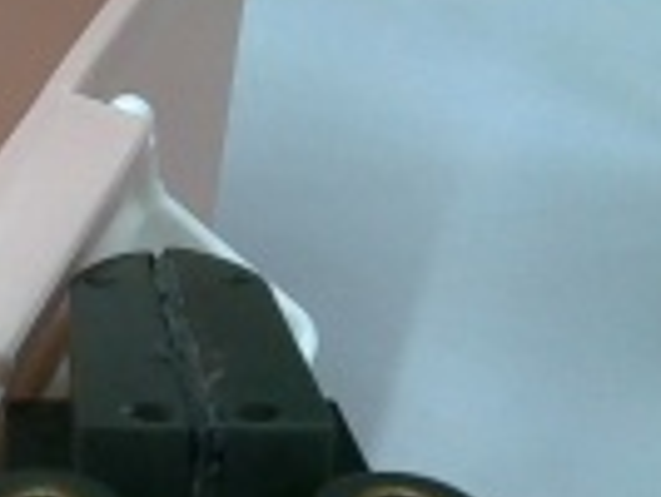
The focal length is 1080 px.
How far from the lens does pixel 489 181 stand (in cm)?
31.0

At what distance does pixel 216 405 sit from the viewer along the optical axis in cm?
8.6

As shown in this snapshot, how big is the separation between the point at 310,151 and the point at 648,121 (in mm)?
99

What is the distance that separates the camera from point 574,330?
27.4cm

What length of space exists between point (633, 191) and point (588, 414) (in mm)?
81

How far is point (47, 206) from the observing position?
0.305 feet

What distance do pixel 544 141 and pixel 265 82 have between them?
80 mm

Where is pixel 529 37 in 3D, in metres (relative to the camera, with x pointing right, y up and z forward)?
(0.058, 0.064, 0.361)

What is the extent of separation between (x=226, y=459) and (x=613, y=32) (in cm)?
31.2

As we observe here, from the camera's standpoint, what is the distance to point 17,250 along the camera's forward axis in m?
0.089

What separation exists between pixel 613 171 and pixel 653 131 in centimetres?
2.3

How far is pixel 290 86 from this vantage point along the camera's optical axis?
0.329 meters

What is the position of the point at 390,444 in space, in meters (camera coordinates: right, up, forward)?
(0.012, -0.043, 0.241)

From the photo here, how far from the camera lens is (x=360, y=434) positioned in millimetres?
241

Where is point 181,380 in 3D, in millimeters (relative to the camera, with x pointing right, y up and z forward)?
(-12, -11, 89)

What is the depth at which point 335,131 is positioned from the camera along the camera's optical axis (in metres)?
0.316

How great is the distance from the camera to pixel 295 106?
1.054ft
